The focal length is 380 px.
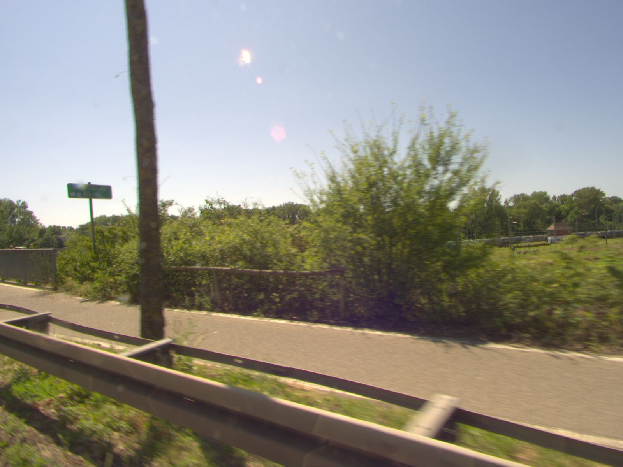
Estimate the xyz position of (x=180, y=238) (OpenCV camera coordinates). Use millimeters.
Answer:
(-2746, 102, 8061)

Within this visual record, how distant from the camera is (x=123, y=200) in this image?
9943 mm

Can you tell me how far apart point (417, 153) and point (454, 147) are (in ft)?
1.96

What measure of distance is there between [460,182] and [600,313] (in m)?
2.27

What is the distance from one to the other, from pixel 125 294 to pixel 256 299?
10.6 ft

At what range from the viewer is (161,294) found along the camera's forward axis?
3.44 m

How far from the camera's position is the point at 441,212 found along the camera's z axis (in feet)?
17.1

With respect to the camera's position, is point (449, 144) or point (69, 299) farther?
point (69, 299)

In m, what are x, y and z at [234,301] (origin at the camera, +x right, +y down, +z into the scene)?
(-1.34, 1.15, 6.72)

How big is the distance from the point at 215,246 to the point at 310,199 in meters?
2.09

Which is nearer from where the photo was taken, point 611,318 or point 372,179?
point 611,318

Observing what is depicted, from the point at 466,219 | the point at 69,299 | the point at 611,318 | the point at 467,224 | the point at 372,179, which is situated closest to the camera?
the point at 611,318

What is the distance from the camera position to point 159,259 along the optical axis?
3.44m

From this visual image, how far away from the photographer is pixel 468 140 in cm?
539

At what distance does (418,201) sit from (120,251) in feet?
22.9

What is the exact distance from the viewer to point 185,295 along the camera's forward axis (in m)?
7.18

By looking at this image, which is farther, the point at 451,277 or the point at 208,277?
the point at 208,277

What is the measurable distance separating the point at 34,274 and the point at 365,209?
10304mm

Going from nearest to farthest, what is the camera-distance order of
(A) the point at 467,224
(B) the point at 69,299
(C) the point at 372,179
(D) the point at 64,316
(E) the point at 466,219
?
(A) the point at 467,224
(C) the point at 372,179
(E) the point at 466,219
(D) the point at 64,316
(B) the point at 69,299

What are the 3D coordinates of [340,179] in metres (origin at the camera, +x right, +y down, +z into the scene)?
(0.46, -0.81, 5.99)

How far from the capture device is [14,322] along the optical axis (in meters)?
6.46

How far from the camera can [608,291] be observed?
176 inches

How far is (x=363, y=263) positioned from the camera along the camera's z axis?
5.40 m
